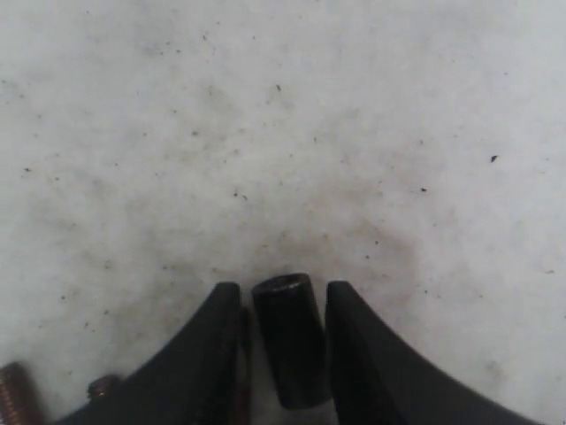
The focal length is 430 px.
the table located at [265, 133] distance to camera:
5in
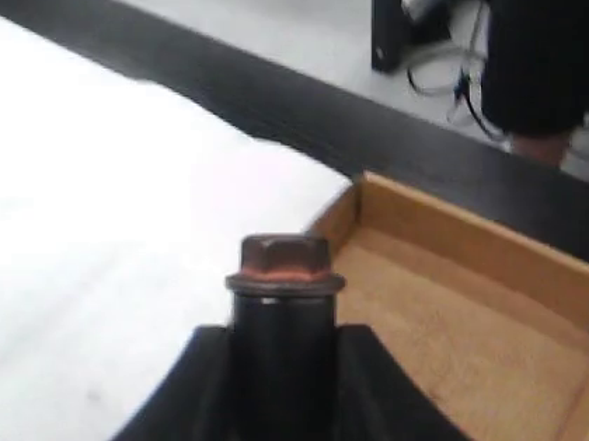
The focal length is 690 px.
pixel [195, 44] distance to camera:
22in
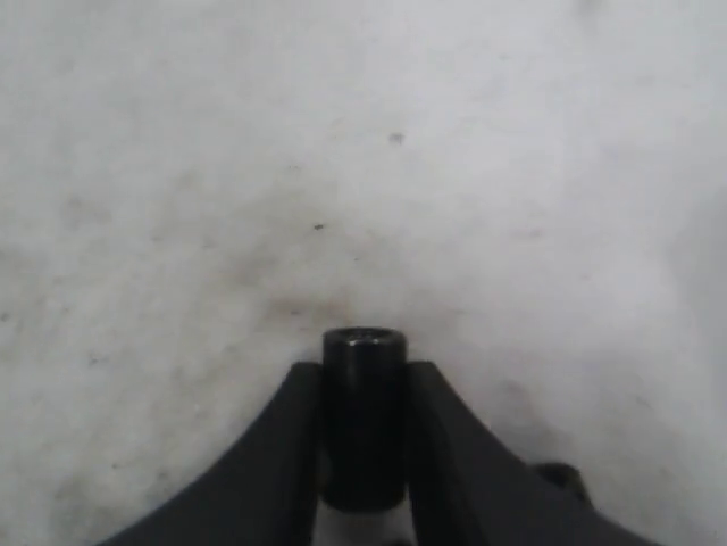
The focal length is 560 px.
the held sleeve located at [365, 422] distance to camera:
4in
